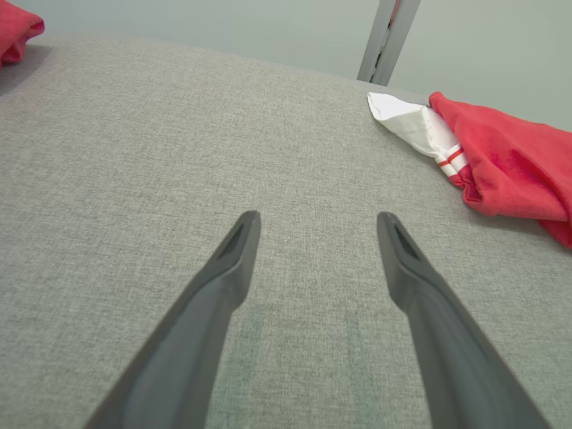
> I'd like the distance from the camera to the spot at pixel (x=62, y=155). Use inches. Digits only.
7.4
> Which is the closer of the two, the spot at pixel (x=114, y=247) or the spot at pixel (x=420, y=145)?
spot at pixel (x=114, y=247)
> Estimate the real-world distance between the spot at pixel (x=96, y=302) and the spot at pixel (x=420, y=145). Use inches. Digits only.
9.6
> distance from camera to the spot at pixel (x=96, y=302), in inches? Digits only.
5.3
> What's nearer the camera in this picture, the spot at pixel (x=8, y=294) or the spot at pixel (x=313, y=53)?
spot at pixel (x=8, y=294)
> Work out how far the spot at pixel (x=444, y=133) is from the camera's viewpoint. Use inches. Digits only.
9.2
